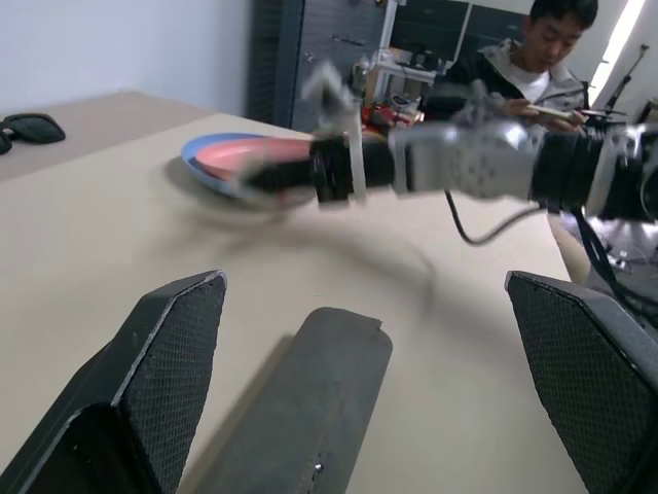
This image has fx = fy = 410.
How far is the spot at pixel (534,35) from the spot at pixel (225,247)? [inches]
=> 45
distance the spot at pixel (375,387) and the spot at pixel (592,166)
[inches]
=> 9
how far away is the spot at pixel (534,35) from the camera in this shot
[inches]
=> 43
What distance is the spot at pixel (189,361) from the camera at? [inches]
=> 3
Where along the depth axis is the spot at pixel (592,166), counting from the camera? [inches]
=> 12
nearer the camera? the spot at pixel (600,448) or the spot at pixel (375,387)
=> spot at pixel (600,448)
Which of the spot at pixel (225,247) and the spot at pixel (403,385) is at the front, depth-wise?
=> spot at pixel (403,385)
